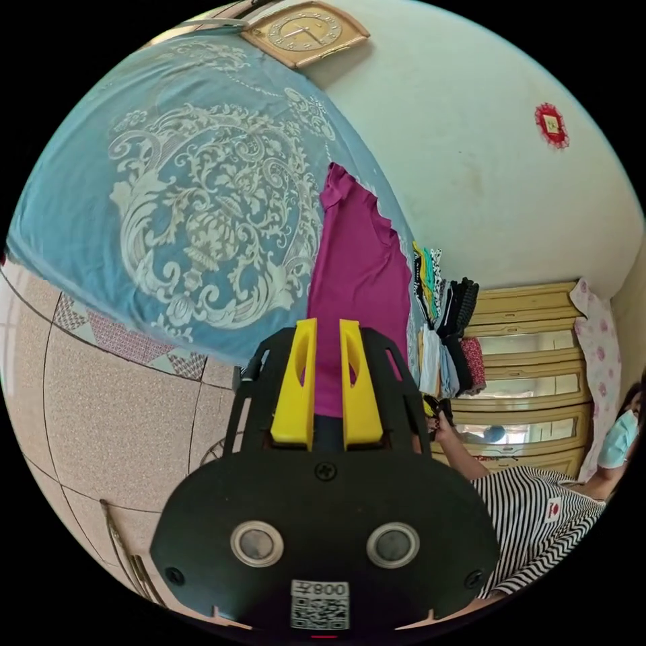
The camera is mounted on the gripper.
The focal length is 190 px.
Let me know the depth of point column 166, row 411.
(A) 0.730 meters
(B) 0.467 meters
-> (B) 0.467 meters
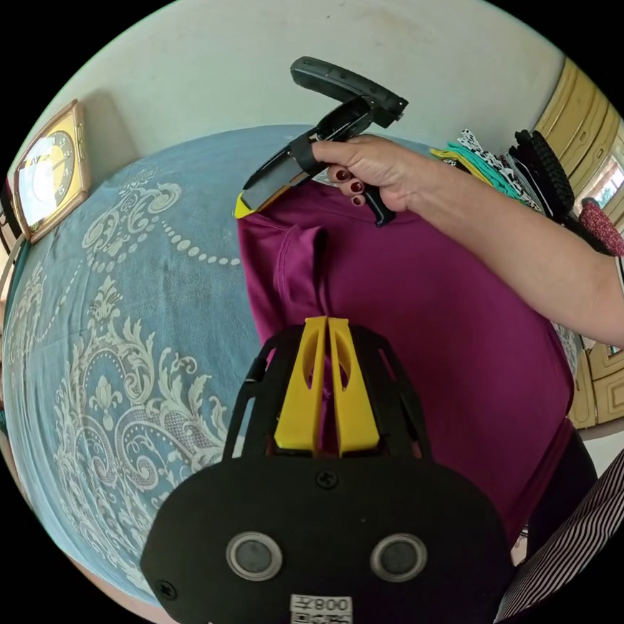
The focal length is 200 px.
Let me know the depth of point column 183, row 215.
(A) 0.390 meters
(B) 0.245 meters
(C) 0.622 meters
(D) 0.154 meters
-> (B) 0.245 meters
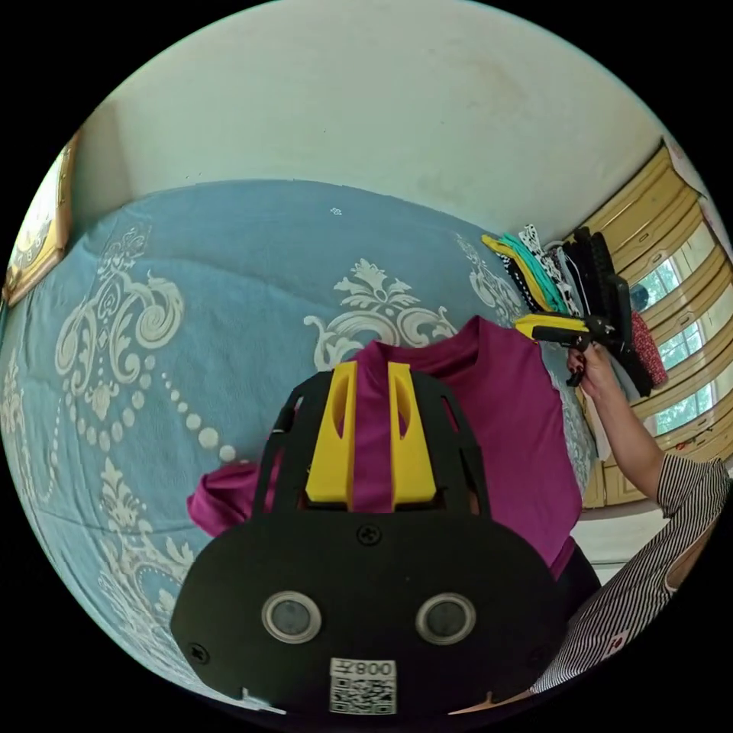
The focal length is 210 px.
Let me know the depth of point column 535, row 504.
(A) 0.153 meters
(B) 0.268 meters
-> (B) 0.268 meters
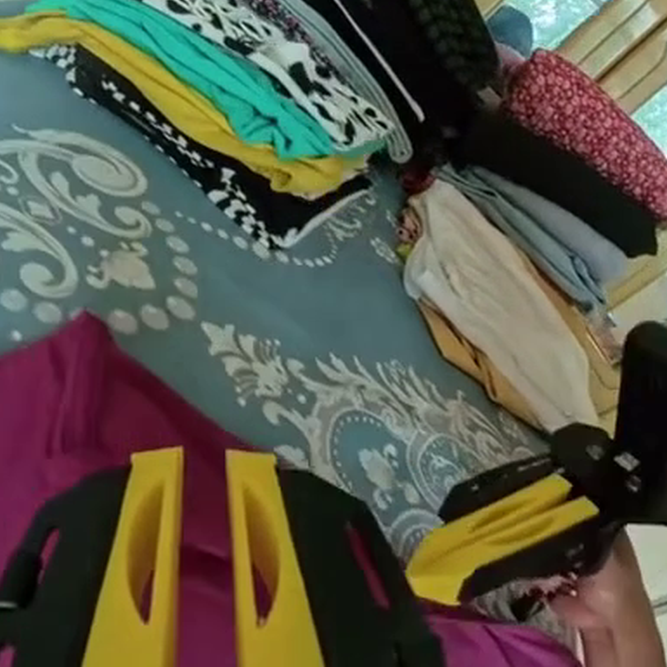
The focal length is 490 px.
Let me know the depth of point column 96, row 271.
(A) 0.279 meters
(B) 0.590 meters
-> (A) 0.279 meters
